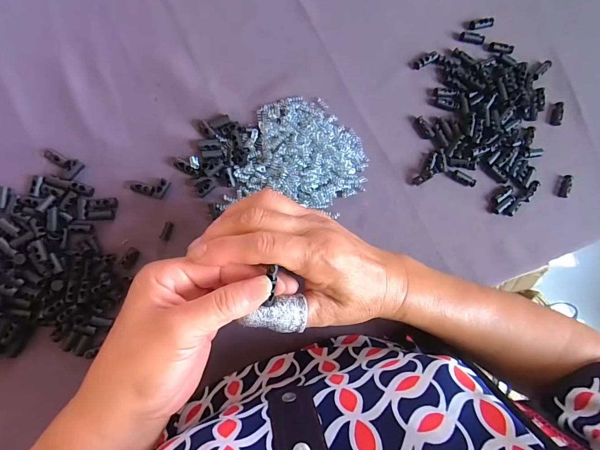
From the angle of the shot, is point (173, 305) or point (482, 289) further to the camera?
point (482, 289)

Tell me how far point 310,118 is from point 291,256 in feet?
0.547

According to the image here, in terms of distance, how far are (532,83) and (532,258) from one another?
0.191 meters

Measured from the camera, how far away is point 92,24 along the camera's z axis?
30.3 cm

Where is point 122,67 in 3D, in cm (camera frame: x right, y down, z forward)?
(-16.3, -14.4, 30.3)

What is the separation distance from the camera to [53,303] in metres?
0.273

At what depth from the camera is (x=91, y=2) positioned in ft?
0.993

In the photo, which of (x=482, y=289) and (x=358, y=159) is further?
(x=358, y=159)

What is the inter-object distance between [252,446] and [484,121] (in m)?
0.347

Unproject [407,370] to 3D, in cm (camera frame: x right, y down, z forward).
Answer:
(7.4, 10.0, 22.6)

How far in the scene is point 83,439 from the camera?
0.172m

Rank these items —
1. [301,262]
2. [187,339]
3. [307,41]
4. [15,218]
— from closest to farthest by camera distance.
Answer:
[187,339] → [301,262] → [15,218] → [307,41]

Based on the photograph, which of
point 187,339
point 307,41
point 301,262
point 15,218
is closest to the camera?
point 187,339

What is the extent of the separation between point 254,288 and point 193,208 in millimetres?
139

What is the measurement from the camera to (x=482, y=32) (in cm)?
34.4

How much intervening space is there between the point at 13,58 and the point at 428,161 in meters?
0.395

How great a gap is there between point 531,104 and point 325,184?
243 millimetres

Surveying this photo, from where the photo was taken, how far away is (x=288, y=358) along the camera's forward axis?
0.952ft

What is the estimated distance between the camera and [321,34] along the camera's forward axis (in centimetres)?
33.0

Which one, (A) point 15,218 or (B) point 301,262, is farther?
(A) point 15,218

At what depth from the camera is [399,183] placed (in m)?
0.337

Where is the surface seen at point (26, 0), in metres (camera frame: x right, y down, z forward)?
(-0.244, -0.201, 0.295)

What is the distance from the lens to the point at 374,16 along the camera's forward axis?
338mm
